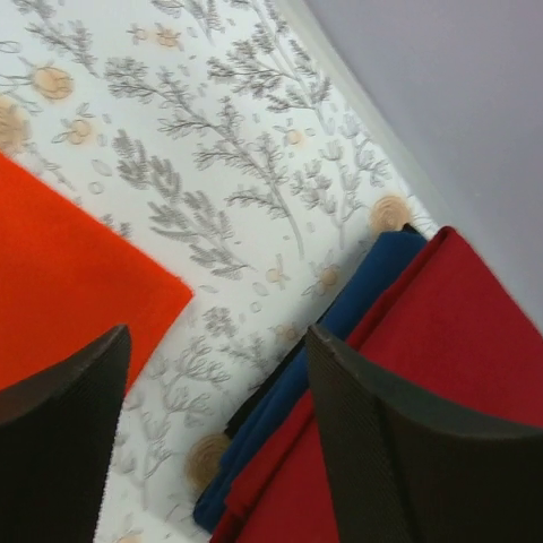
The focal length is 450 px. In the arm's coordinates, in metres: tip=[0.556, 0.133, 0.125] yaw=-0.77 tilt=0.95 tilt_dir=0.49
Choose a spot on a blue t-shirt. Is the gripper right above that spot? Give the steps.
Blue t-shirt: pixel (352, 303)
Spot straight below the gripper: (145, 314)
Offset right in the image ≈ 0.117 m
Offset up in the image ≈ 0.005 m
Image right, in the arm's axes = (cos(yaw), sin(yaw)) = (cos(-0.77), sin(-0.77)) = (0.718, -0.696)
Image up, in the arm's axes = (-sin(yaw), cos(yaw)) = (0.696, 0.718)
Move = offset right × image right + offset up × image up = 0.117 × (0.718, -0.696) + 0.005 × (0.696, 0.718) = (0.087, -0.078) m
Target = tip + move = (0.556, 0.133) + (0.087, -0.078) = (0.643, 0.055) m
Length of the move = √(0.087² + (-0.078)²) = 0.117 m
Lined up (within 0.02 m)? 0.117 ≥ 0.02, so no
